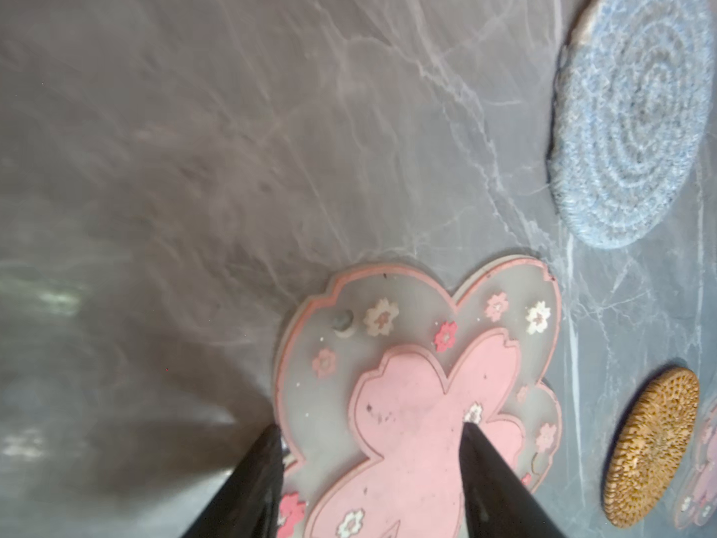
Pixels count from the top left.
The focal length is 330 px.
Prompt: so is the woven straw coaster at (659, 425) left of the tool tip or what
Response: no

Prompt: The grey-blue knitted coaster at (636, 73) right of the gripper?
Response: yes

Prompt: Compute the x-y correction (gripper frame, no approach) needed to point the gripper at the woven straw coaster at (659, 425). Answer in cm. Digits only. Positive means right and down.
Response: 19, 10

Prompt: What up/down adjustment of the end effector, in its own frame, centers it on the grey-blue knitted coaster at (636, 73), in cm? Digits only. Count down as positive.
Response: -9

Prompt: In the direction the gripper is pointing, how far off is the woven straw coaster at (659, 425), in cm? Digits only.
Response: 8

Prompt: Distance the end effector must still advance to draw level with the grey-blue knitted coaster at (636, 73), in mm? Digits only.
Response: 84

